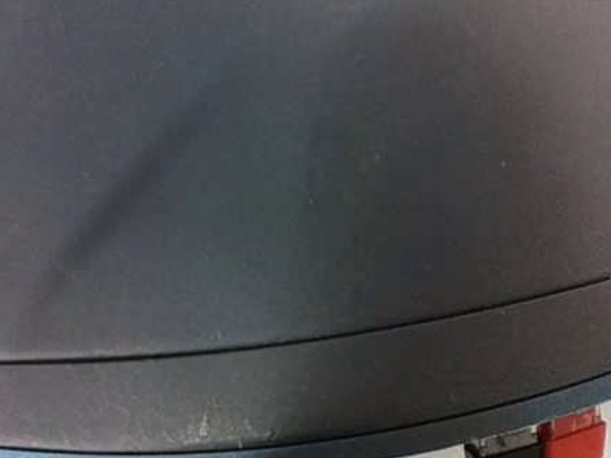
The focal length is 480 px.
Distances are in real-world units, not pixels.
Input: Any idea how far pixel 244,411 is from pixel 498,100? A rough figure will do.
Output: 6 cm.
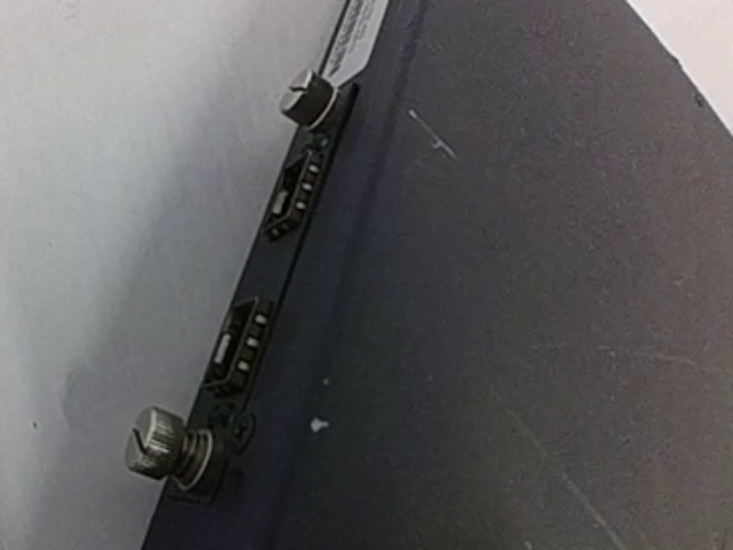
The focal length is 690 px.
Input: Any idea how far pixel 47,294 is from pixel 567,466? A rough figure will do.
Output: 9 cm.
